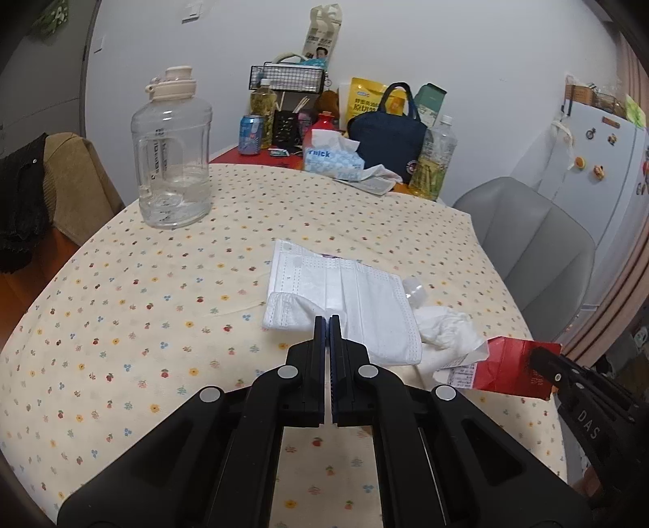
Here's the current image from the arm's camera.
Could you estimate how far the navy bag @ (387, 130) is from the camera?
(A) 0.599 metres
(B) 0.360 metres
A
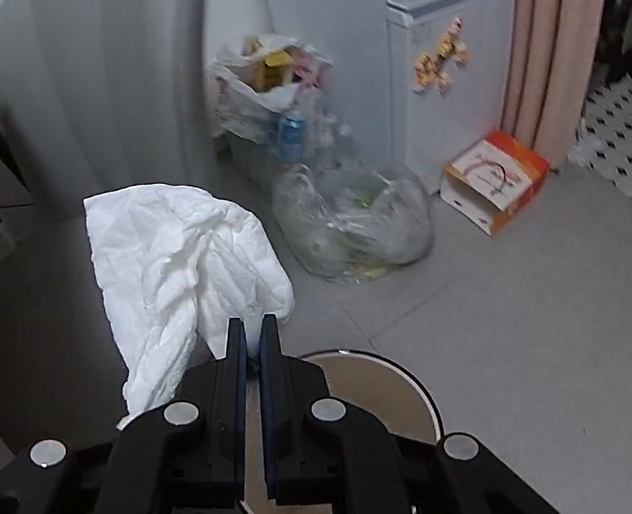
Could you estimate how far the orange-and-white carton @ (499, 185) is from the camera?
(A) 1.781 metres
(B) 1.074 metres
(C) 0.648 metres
B
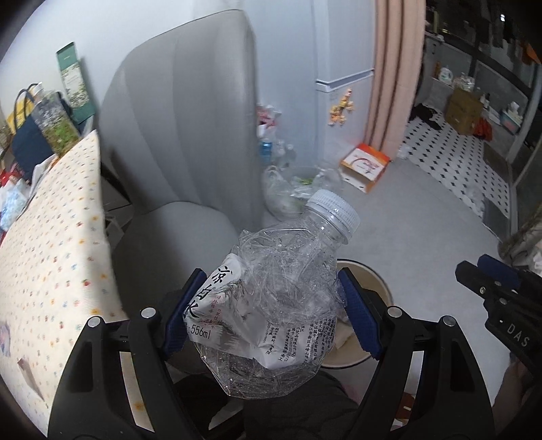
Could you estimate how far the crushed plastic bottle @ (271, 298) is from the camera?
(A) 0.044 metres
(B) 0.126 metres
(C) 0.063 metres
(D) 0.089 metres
D
